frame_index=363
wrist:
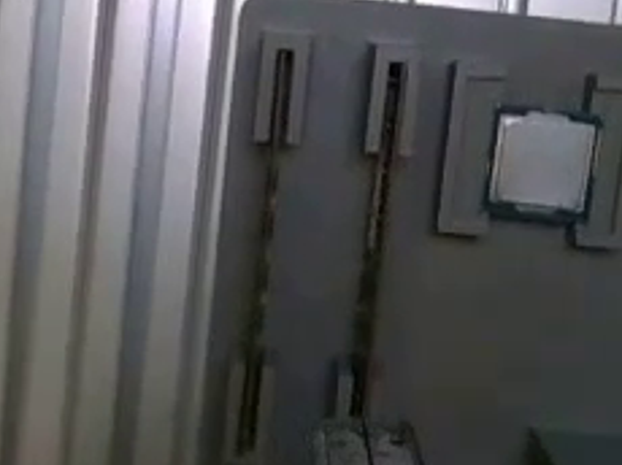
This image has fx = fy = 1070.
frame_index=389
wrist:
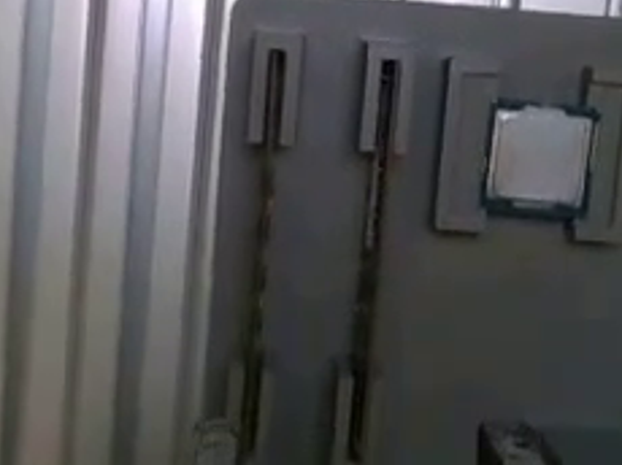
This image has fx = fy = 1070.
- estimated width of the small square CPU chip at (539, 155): 33 mm
